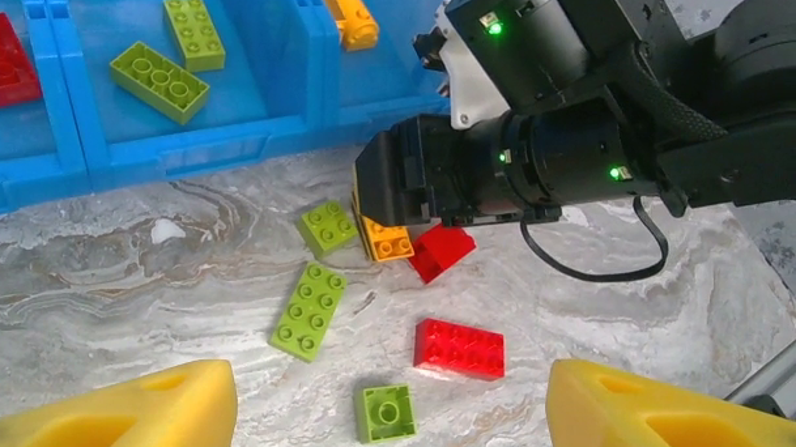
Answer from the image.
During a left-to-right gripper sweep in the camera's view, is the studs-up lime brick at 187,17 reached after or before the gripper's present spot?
before

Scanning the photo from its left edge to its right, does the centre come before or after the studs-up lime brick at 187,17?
after

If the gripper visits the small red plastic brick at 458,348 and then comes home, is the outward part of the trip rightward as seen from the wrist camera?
yes

